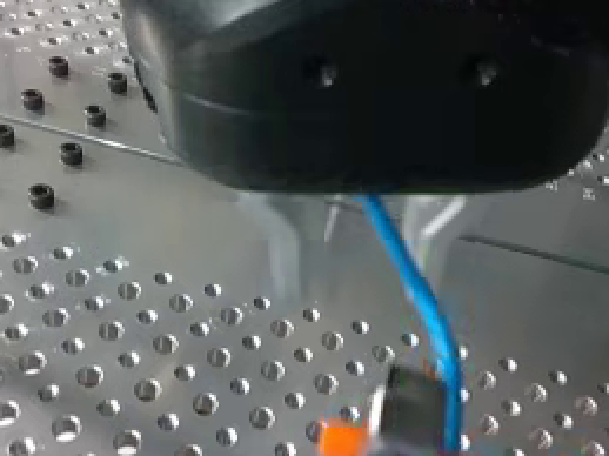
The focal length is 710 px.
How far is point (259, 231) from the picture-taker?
0.307m

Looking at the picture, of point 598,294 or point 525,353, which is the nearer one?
point 525,353

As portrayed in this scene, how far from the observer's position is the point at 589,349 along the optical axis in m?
0.295

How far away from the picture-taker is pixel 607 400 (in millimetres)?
277

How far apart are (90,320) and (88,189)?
71mm

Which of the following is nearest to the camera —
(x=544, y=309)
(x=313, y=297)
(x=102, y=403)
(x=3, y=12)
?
(x=102, y=403)

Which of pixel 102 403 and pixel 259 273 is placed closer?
pixel 102 403

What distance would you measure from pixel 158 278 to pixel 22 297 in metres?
0.050

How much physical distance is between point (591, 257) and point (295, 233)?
5.58 inches

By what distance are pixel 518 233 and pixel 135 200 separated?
17.7 cm

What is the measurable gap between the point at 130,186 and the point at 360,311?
114mm

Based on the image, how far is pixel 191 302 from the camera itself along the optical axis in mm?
273

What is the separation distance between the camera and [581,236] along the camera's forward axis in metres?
0.347

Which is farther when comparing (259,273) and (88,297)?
(259,273)

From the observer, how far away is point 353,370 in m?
0.268

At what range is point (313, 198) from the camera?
32.8 cm

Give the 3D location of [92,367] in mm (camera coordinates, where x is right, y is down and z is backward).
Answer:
(-72, 48, -244)

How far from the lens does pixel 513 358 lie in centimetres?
28.4

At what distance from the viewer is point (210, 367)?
25.3cm

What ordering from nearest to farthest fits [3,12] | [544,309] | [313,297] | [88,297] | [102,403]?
[102,403] → [88,297] → [313,297] → [544,309] → [3,12]

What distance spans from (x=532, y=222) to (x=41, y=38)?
0.879 ft

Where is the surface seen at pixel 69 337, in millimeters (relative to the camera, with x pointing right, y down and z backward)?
(-83, 38, -251)

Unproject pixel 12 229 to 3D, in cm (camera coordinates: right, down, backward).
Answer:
(-11.5, 0.0, -28.2)
